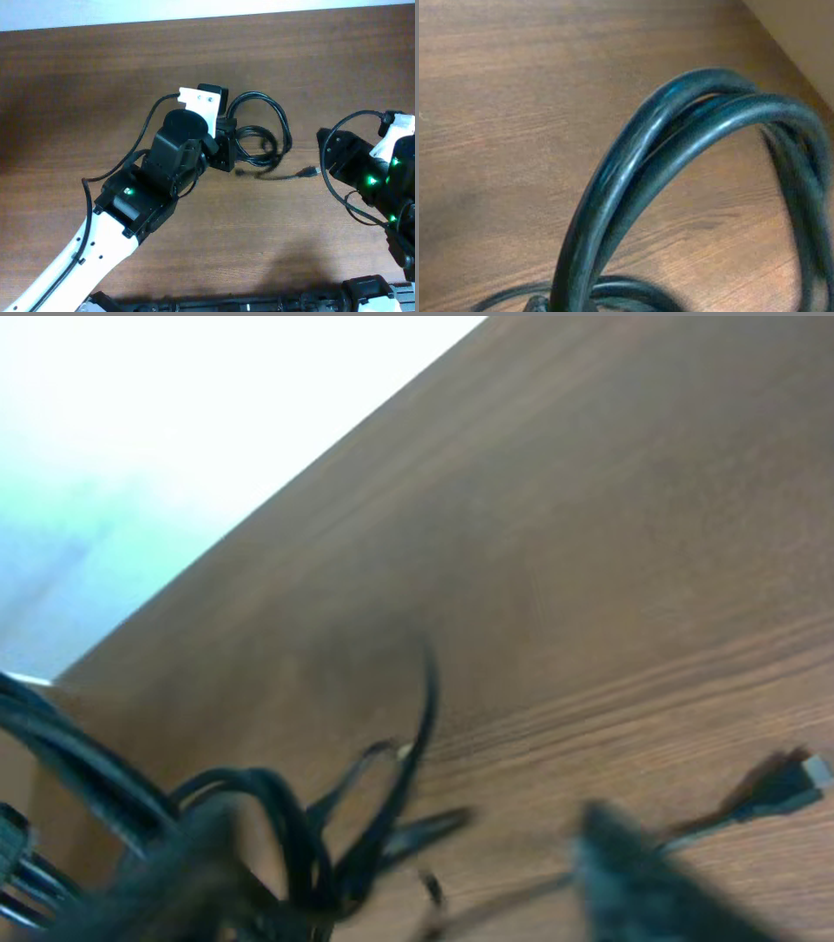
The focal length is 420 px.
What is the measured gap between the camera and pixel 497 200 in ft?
1.333

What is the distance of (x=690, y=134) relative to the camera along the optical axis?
85 millimetres

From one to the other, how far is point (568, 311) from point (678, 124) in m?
0.042

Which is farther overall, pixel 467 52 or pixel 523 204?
pixel 467 52

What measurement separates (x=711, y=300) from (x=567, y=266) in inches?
16.67

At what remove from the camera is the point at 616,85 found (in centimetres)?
58.3

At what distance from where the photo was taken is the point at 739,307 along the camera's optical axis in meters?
0.478

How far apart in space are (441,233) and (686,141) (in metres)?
0.338

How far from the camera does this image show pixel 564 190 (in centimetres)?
45.2

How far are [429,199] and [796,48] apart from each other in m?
0.740

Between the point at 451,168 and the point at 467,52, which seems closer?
the point at 451,168

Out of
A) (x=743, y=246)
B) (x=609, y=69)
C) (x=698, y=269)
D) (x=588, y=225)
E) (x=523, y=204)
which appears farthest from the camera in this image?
(x=609, y=69)

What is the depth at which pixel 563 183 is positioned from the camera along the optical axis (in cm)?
45.5

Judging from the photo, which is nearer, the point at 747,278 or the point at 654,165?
the point at 654,165

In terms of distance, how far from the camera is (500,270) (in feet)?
1.213

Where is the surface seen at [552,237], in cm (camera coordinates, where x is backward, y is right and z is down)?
(-41.4, -7.5, 8.1)

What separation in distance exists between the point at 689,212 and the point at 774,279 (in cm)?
13.0

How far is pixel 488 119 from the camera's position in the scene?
0.454 metres

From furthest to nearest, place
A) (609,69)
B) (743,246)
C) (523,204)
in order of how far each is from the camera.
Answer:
1. (609,69)
2. (743,246)
3. (523,204)

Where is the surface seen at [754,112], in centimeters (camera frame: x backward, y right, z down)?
(-9.3, 2.6, -0.9)

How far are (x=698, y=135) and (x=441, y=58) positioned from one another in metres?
0.459

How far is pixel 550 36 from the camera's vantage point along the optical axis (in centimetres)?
57.5

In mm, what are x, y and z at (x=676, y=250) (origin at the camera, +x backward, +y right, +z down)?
(-479, 54, 105)
